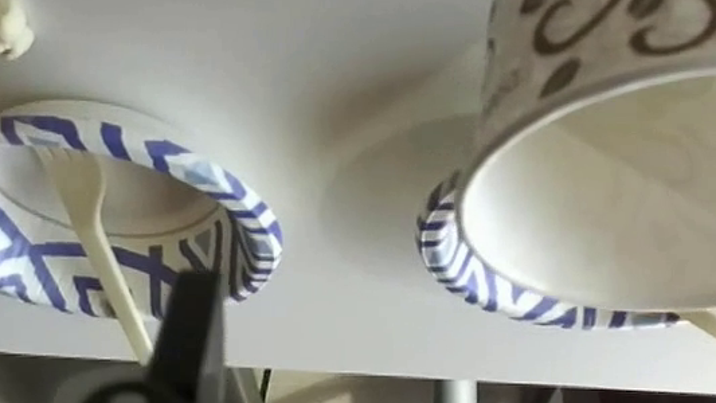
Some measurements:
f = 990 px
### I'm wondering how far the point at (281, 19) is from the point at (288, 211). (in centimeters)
12.0cm

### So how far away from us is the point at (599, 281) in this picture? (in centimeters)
22.6cm

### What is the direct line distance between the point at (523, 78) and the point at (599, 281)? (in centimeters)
6.7cm

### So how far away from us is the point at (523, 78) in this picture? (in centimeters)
17.9cm

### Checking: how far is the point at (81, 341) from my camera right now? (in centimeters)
54.7cm

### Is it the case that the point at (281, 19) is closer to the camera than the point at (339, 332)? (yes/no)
yes

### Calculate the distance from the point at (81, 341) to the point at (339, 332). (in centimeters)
14.8cm

